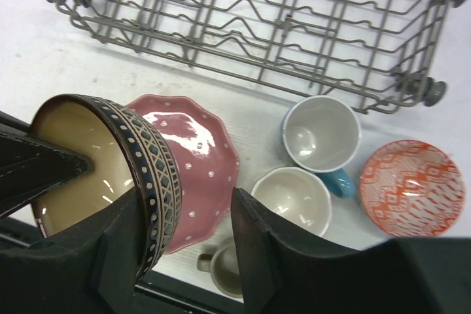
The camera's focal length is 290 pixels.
L/R offset to the red-patterned bowl near column 413, row 193 (mm): right 291
the blue mug lateral side: right
